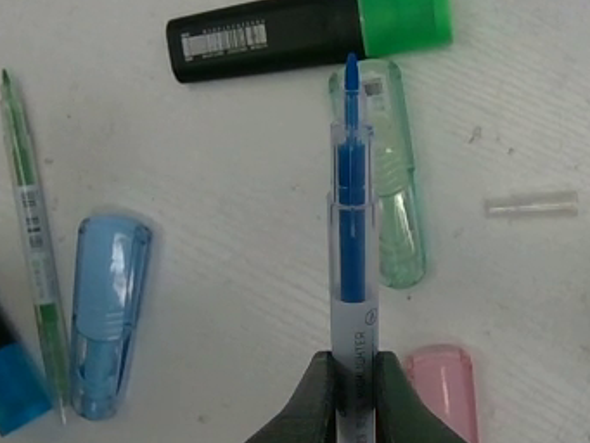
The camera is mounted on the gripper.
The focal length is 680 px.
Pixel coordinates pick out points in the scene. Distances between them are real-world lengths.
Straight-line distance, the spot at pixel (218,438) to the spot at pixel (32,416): 77 millimeters.
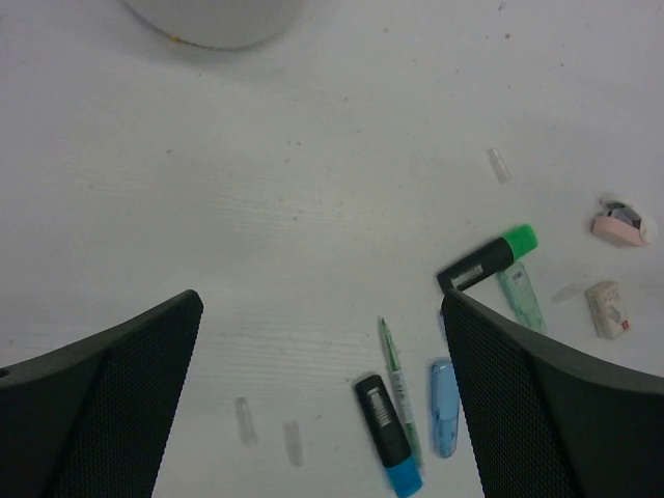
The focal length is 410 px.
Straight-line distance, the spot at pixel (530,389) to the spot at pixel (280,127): 273 millimeters.
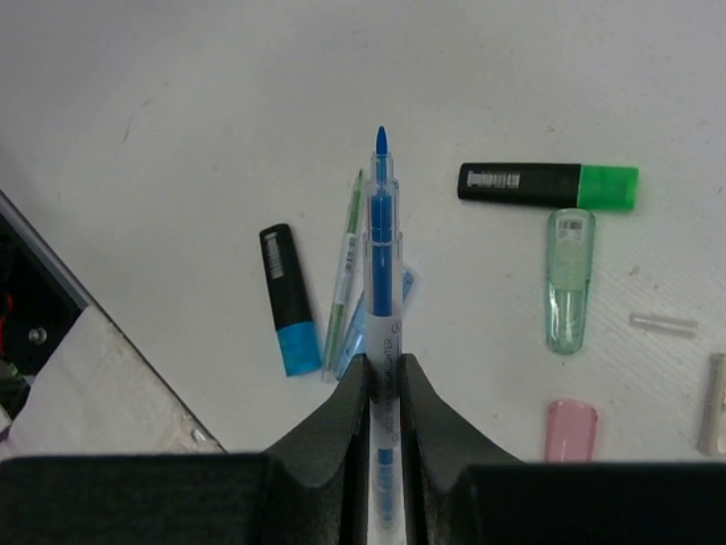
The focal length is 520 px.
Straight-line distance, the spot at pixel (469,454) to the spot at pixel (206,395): 333 millimeters.
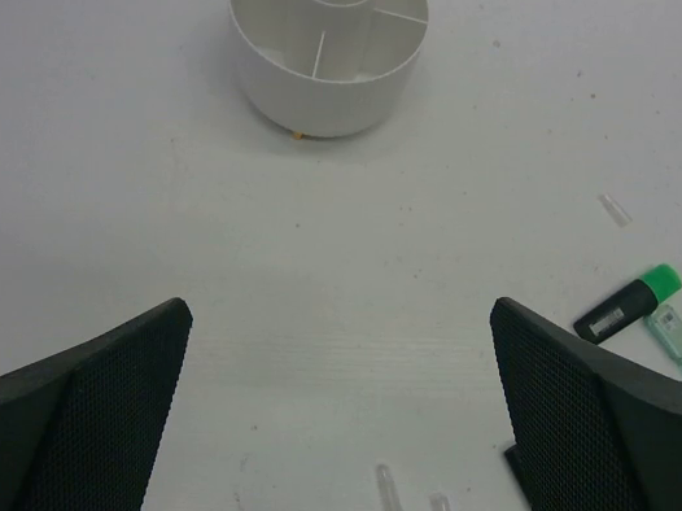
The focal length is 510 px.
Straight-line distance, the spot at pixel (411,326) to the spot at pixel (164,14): 349 millimeters.
